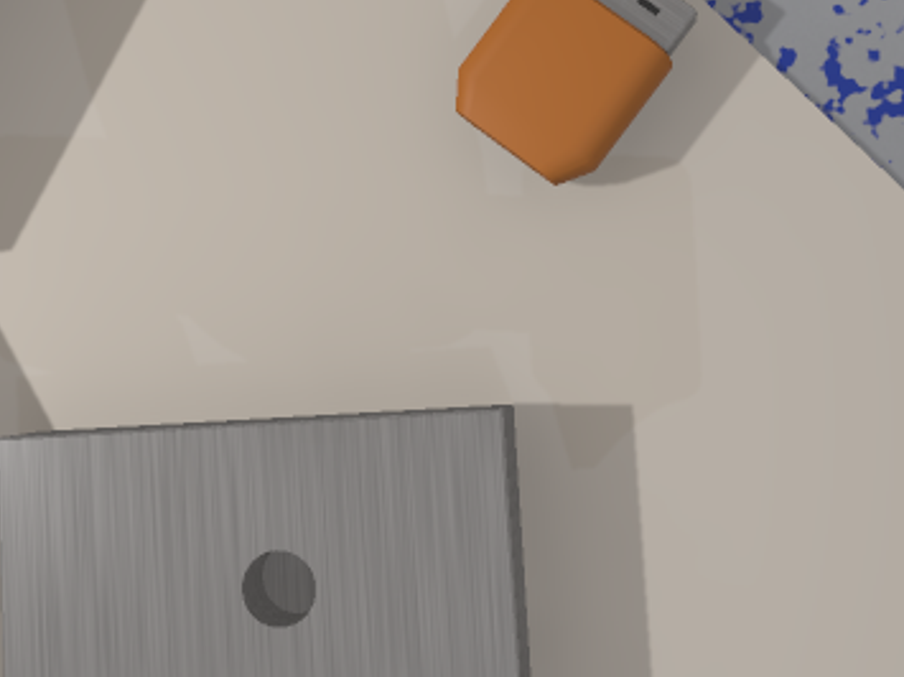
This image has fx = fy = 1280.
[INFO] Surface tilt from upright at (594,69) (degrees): 90°
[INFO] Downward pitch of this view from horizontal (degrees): 81°
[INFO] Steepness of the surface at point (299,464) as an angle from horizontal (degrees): 0°
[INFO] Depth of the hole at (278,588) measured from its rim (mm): 11 mm
